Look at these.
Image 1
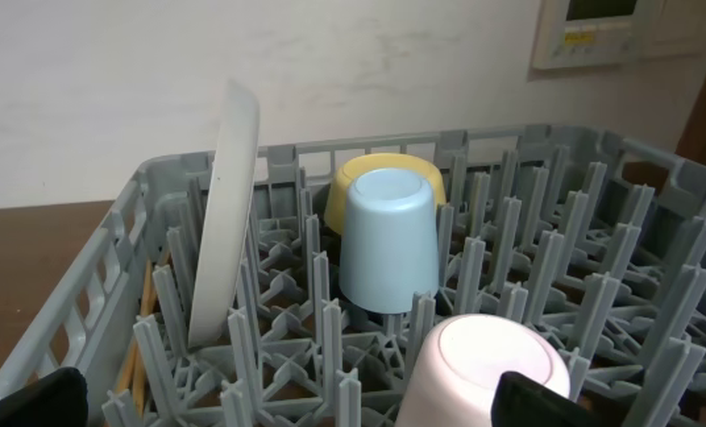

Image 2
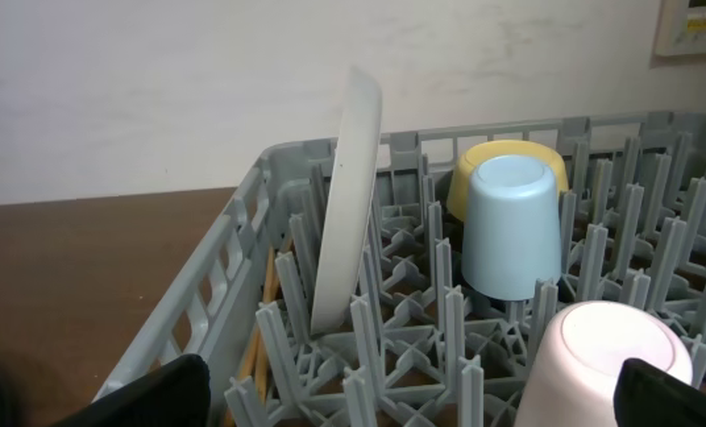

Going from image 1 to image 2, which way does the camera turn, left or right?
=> Left.
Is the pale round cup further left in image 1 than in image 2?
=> Yes.
